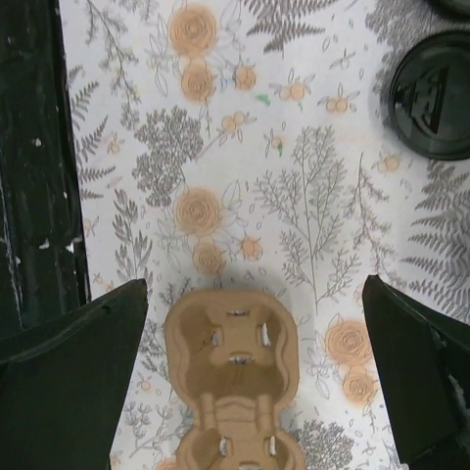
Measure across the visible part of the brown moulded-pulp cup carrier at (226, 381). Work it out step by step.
Actual span ~ 10.1 cm
Opposite edges: (172, 385), (299, 377)
Apparent span = sqrt((299 - 172)**2 + (385 - 377)**2) = 127 px
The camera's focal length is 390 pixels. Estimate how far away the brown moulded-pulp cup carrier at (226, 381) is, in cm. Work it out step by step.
Depth = focal length * actual span / apparent span = 390 * 10.1 / 127 = 31.0 cm
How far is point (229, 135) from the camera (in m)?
0.317
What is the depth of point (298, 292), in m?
0.329
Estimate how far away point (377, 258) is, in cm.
31.6
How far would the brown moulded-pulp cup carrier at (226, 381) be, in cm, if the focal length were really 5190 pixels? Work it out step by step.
Depth = focal length * actual span / apparent span = 5190 * 10.1 / 127 = 412.7 cm
